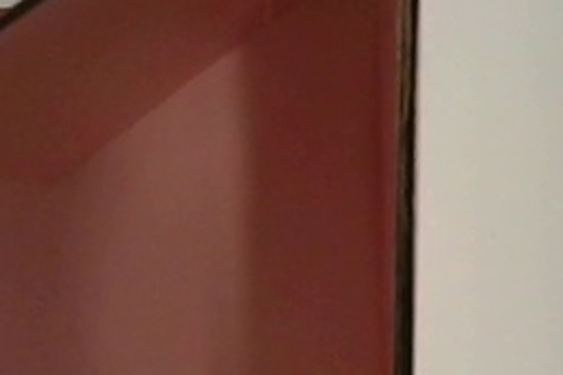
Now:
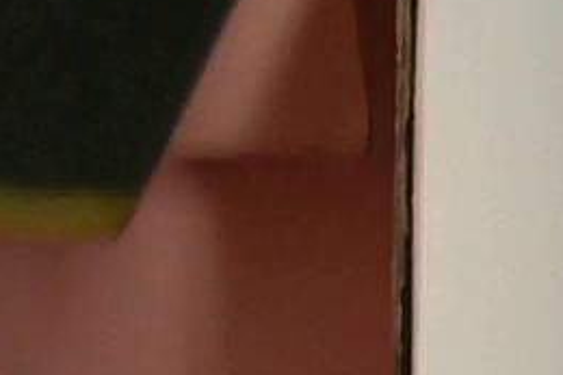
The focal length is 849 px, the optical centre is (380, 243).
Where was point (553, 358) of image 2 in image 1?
out of view
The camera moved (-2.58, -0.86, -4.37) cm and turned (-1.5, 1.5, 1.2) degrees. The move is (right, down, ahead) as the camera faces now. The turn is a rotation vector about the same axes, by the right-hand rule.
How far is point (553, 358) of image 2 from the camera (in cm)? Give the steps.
Match in image 1: out of view, so can't triangulate
Depth by eye ≈ 44.1 cm
